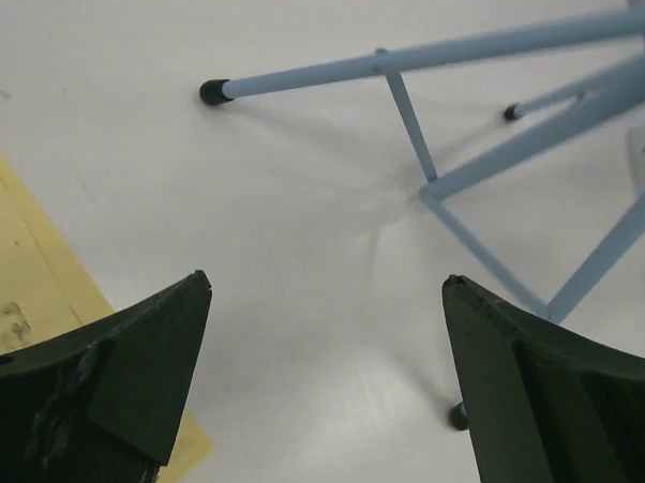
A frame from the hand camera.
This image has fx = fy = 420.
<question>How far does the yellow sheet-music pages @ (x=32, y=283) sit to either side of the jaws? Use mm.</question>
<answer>For the yellow sheet-music pages @ (x=32, y=283): 193 mm to the left.</answer>
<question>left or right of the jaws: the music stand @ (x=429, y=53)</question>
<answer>Looks like right.</answer>
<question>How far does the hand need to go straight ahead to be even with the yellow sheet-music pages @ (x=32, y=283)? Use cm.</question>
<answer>Around 6.4 cm forward.</answer>
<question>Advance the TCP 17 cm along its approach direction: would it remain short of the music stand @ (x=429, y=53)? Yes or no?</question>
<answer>no</answer>
